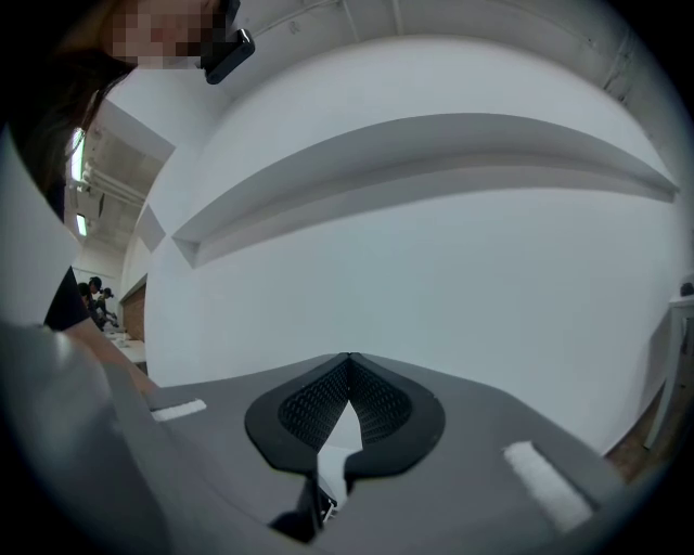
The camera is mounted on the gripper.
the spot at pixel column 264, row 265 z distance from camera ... 52.1cm.
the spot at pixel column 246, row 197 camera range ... 48.0cm.
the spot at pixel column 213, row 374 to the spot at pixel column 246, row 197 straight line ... 78.7cm.
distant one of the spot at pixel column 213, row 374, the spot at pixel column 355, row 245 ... The spot at pixel column 213, row 374.
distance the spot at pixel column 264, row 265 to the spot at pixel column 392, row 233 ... 42.3cm.
